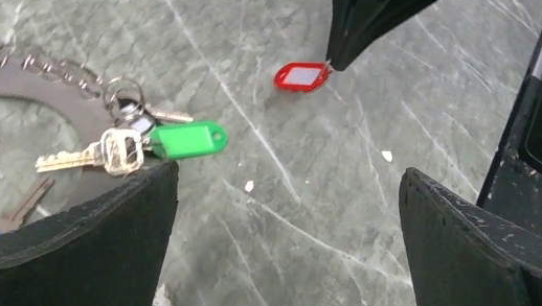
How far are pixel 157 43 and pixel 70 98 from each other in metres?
0.076

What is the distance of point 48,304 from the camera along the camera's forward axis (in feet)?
0.262

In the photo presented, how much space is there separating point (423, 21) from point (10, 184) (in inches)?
14.32

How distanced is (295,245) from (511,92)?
0.890 feet

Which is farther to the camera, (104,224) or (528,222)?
(528,222)

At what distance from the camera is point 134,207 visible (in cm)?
11.6

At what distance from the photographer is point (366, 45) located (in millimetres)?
274

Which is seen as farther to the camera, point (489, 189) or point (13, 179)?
point (489, 189)

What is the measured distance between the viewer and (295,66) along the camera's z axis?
1.012 ft

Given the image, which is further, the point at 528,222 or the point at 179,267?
the point at 528,222

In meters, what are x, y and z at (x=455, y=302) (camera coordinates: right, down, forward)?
(0.038, 0.031, 0.092)

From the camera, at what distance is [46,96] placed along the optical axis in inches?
10.60

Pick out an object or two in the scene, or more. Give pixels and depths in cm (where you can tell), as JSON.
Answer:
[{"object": "ring", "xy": [300, 76]}, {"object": "green-tagged key", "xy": [188, 140], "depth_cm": 28.0}]

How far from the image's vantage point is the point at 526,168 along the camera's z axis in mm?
351

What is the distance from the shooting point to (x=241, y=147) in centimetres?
29.3

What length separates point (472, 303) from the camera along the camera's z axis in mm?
83

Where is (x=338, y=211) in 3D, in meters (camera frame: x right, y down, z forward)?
(0.043, 0.037, 0.287)

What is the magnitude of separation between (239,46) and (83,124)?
0.421 feet
